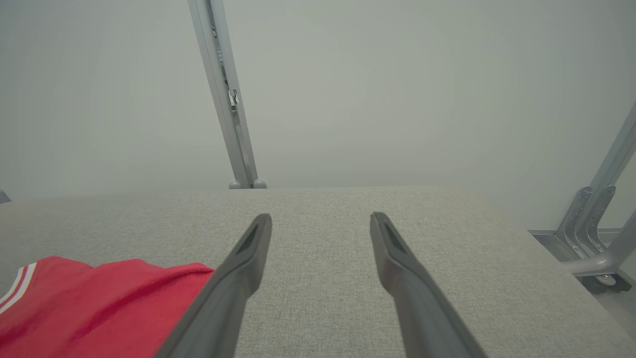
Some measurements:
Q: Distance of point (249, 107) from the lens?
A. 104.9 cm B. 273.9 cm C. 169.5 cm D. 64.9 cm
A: D.
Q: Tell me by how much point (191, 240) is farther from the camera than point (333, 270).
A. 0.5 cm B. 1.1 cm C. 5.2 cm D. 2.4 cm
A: C.
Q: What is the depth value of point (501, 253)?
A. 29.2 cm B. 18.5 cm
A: A.
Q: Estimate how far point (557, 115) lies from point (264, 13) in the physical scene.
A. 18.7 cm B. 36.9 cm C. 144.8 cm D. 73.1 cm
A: D.
